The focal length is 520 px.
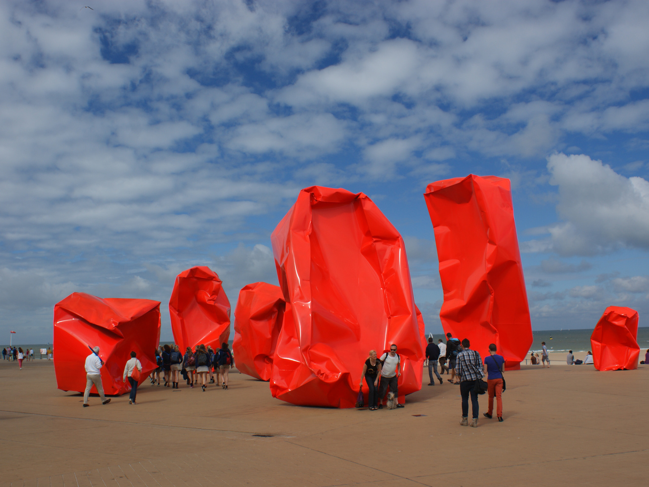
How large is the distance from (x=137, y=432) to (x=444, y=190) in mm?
13976

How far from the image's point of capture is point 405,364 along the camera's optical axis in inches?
460

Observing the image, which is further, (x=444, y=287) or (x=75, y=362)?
(x=444, y=287)

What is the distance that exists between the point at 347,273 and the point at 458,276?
25.9ft

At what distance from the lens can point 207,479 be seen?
5.92m

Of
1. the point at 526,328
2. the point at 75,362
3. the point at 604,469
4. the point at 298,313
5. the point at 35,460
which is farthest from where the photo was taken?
the point at 526,328

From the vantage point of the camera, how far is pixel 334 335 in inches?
465

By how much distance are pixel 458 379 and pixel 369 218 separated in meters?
7.28

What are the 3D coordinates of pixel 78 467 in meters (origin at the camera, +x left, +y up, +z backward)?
(3.16, -2.88, -6.66)

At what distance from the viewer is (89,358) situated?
13826mm

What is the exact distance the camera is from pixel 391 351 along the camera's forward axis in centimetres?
1112

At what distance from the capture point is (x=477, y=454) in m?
6.84

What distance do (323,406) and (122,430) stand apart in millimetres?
4287

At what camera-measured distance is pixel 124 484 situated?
5826 millimetres

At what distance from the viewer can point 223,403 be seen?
13489mm

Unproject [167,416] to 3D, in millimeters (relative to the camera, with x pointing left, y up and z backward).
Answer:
(3432, -3800, -11376)

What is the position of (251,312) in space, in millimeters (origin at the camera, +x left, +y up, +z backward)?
(2715, -2569, -19379)

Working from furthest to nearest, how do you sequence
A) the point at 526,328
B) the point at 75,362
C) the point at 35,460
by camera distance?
the point at 526,328
the point at 75,362
the point at 35,460

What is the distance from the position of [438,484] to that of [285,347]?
688 cm

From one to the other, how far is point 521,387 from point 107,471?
1094cm

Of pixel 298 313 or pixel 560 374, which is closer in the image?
pixel 298 313

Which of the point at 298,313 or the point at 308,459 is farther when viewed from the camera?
the point at 298,313

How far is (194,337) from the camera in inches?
965
